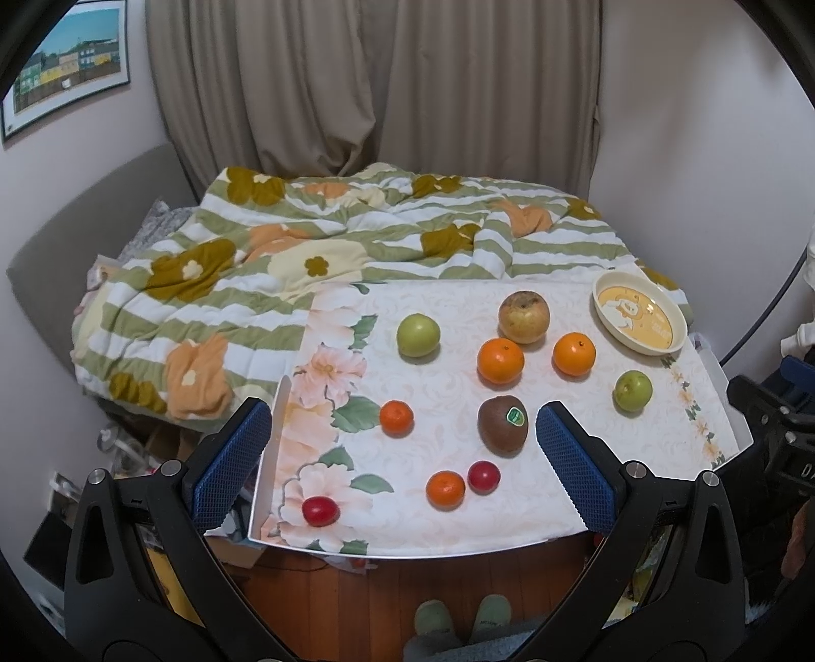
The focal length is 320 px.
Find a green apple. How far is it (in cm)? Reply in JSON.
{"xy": [417, 334], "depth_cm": 37.6}
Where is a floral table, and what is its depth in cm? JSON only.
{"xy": [433, 524], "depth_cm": 25.1}
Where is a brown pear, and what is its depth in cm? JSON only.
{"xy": [523, 316], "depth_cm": 37.7}
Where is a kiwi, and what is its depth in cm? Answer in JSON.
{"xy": [502, 424], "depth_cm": 29.1}
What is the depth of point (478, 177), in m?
1.350
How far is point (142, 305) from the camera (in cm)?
65.0
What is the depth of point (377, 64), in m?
1.053
